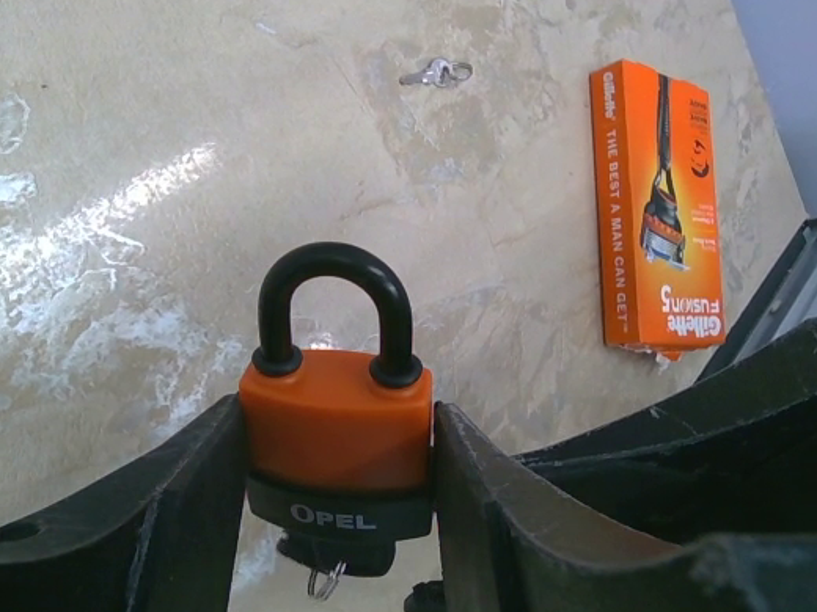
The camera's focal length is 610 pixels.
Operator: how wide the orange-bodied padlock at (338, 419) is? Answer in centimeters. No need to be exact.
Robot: 4 centimeters
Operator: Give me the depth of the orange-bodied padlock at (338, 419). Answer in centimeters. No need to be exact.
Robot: 13 centimeters
